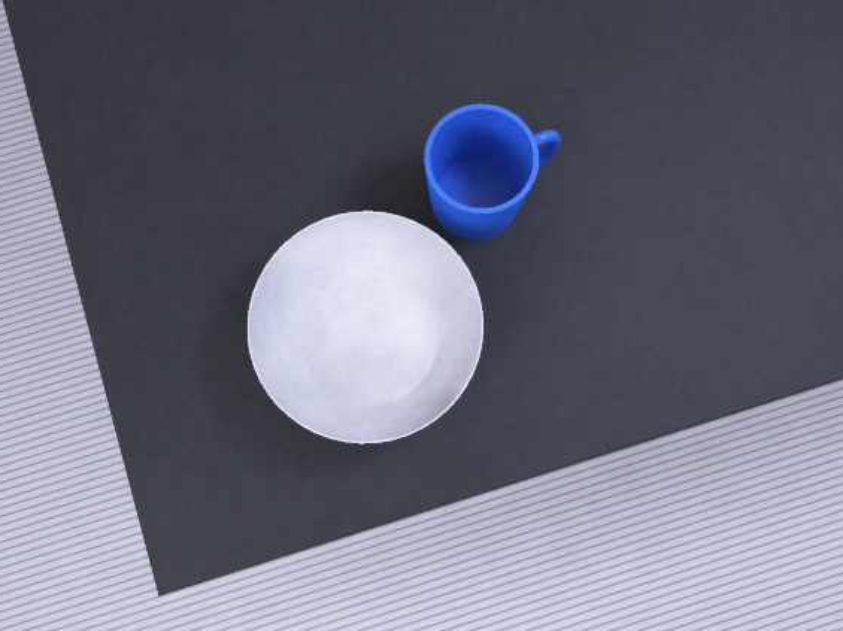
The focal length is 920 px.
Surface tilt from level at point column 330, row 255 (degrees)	52°
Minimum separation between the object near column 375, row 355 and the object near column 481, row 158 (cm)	1.9 cm
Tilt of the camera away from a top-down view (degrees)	11°
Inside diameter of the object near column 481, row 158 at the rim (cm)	8.1 cm
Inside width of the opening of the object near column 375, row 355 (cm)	18.5 cm
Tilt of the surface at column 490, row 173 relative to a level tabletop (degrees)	1°
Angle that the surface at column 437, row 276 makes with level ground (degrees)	53°
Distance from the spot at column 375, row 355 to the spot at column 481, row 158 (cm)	19.9 cm
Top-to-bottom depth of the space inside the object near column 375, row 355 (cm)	5.6 cm
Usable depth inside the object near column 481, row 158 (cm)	9.2 cm
